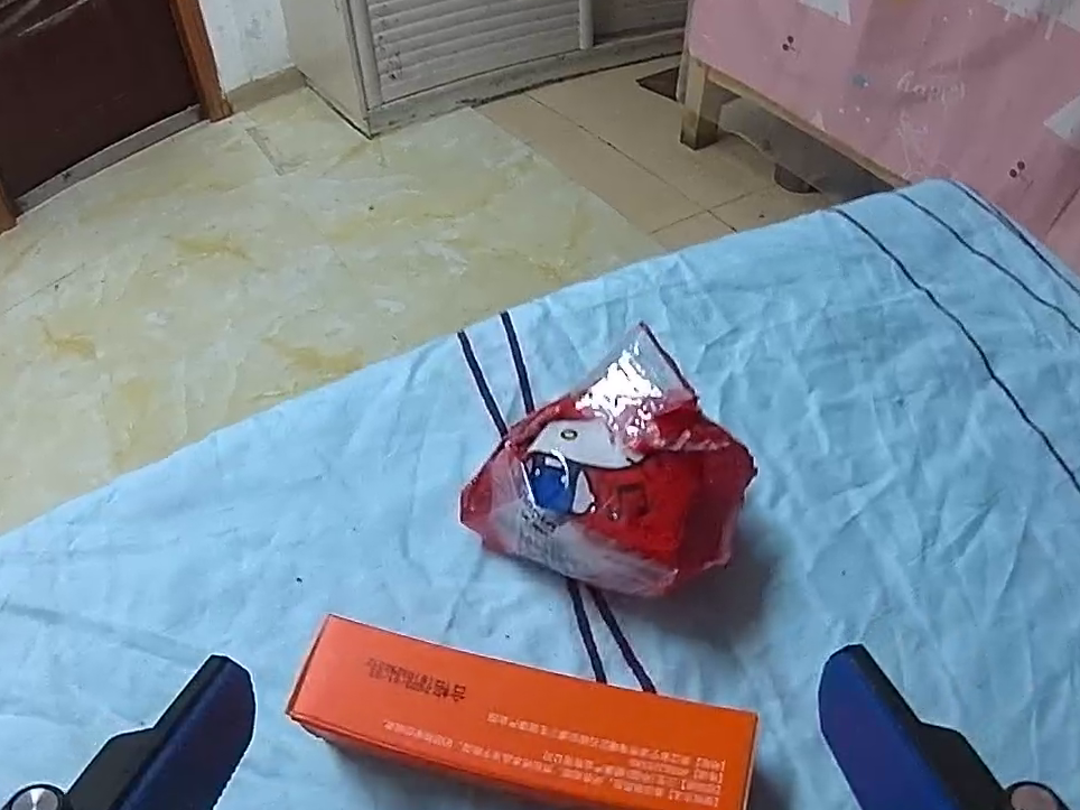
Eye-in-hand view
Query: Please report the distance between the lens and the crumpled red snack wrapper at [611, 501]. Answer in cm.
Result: approximately 14.3 centimeters
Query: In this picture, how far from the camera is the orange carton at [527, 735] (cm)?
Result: approximately 12.1 centimeters
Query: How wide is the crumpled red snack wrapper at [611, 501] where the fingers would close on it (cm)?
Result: approximately 5.2 centimeters
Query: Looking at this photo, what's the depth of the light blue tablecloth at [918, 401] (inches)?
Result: approximately 7.6 inches
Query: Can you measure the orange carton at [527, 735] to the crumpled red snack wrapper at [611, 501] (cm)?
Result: approximately 5.1 centimeters
